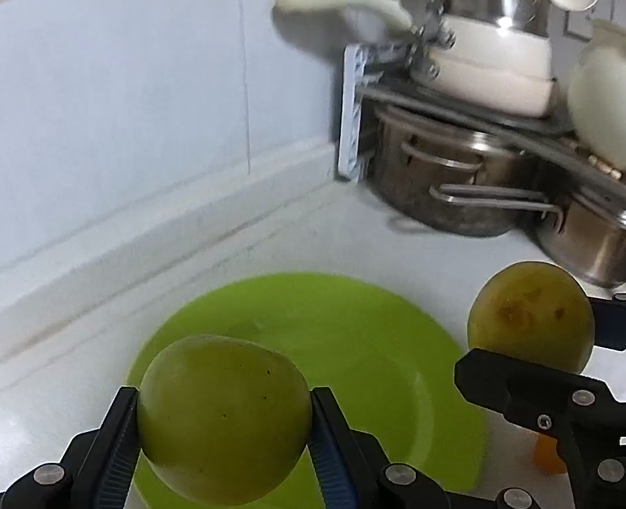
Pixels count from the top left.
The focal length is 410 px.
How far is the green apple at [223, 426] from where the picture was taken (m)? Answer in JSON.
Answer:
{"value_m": 0.085}
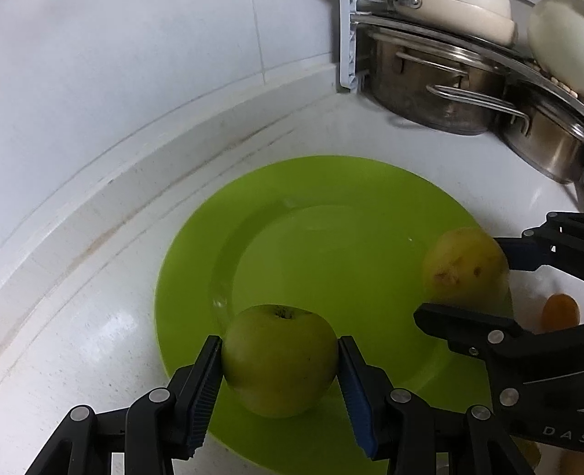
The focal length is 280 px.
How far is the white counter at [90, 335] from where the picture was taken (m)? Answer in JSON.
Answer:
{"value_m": 0.152}
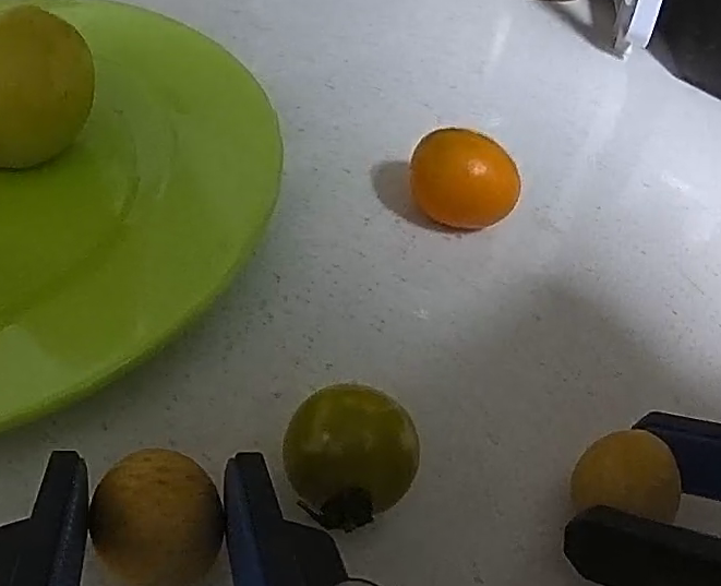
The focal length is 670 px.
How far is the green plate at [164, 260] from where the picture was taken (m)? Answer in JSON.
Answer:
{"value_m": 0.161}
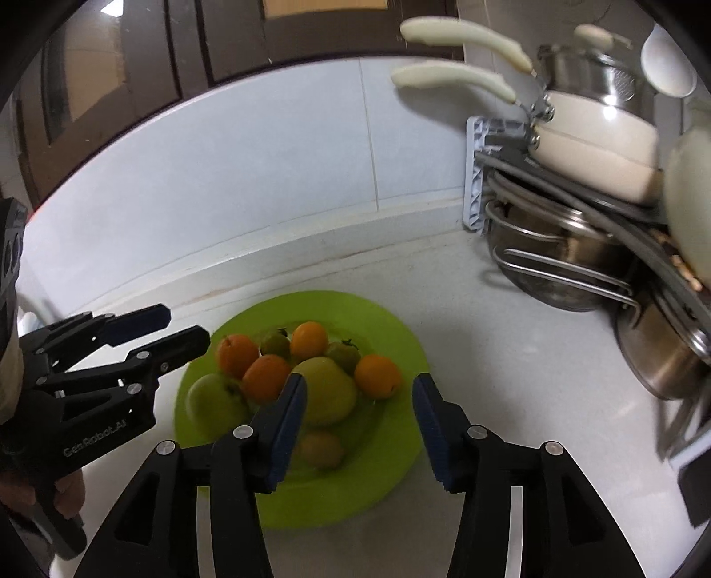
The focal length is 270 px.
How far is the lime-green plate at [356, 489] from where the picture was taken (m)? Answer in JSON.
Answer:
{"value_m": 0.142}
